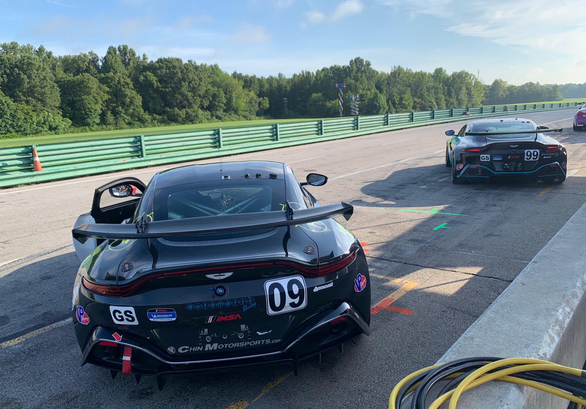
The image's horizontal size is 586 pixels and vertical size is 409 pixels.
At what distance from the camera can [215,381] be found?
115 inches

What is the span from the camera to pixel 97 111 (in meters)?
71.2

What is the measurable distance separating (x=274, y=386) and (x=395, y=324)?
1253 millimetres

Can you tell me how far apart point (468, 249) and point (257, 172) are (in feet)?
10.2

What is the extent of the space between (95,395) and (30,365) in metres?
0.79

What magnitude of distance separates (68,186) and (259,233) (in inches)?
444

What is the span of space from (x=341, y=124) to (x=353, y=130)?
1.16 m

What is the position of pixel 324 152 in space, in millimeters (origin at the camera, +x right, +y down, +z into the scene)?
(1365, -2275, 18828)

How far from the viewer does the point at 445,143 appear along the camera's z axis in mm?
19859

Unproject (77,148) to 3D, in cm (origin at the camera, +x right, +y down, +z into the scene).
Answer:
(-722, -186, 1450)

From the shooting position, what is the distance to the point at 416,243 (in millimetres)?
5820

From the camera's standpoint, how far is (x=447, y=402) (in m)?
1.98

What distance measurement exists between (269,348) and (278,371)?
547mm

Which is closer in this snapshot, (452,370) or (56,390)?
(452,370)

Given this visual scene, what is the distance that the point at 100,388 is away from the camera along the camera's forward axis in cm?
287

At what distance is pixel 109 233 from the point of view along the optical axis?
249 cm

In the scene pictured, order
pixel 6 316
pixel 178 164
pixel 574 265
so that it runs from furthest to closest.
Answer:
pixel 178 164, pixel 6 316, pixel 574 265

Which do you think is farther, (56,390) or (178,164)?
(178,164)

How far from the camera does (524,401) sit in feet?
6.71

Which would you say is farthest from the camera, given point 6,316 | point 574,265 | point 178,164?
point 178,164

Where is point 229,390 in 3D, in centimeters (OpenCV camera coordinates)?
(-41, 121, 281)

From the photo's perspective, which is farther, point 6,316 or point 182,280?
point 6,316

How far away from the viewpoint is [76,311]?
274cm
